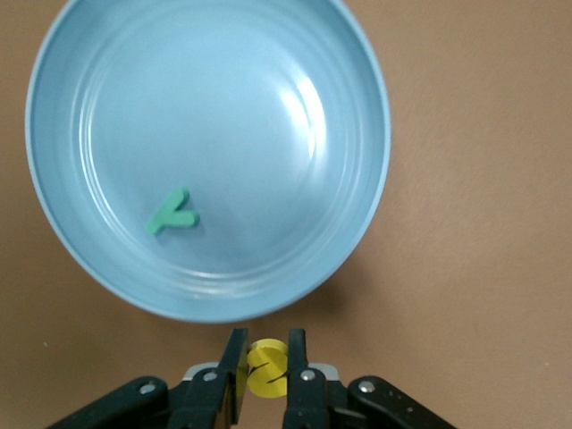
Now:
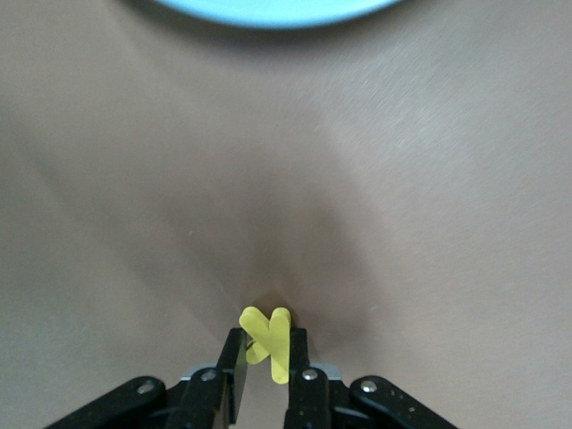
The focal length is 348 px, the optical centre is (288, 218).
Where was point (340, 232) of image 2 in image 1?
[267, 415]
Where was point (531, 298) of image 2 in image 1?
out of view
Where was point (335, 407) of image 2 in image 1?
on the gripper
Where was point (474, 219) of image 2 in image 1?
hidden
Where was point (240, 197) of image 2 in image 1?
hidden
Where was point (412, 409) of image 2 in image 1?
on the gripper
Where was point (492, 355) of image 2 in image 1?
out of view
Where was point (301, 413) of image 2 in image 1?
on the gripper
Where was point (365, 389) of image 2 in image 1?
on the gripper
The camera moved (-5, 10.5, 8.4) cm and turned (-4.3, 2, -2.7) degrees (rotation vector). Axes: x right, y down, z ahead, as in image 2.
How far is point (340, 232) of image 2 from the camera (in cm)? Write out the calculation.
In image 1: (267, 415)
Lens distortion: small
Corrected for the turn = (267, 415) rotated by (4.3, -2, 2.7) degrees = (247, 381)
Shift in y = 381 - 232 = 149 px
Pixels from centre = 381 - 218 = 163 px
Depth = (focal length * move down - pixels from centre * move ahead) / shift = (348 * 10.5 - 163 * 8.4) / 149 = (3654 - 1369.2) / 149 = 2284.8 / 149 = 15.3 cm
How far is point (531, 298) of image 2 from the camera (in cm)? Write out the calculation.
In image 1: out of view, so can't triangulate
Estimated depth ~ 15.0 cm
